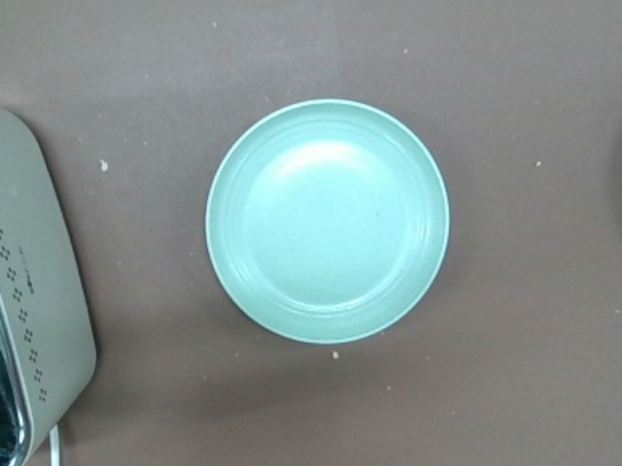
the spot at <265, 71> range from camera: 20.3 in
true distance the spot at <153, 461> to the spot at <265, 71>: 14.0 in
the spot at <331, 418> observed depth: 21.7 in
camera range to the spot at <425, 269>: 20.7 in
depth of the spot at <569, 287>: 21.9 in
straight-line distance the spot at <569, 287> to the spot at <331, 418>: 9.6 in
